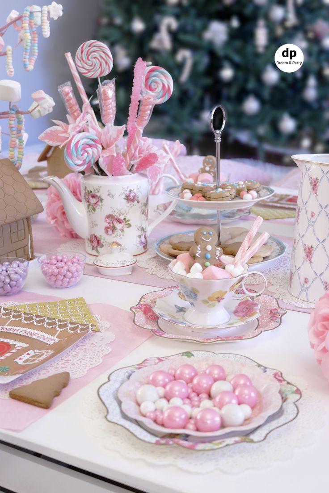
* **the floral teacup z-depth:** 1143 millimeters
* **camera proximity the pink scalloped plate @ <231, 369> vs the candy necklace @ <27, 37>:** the pink scalloped plate
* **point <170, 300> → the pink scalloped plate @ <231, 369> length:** 230 millimeters
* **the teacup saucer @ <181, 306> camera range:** 1216 millimeters
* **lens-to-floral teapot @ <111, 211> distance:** 1440 millimeters
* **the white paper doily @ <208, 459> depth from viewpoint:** 911 millimeters
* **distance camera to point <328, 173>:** 1195 millimeters
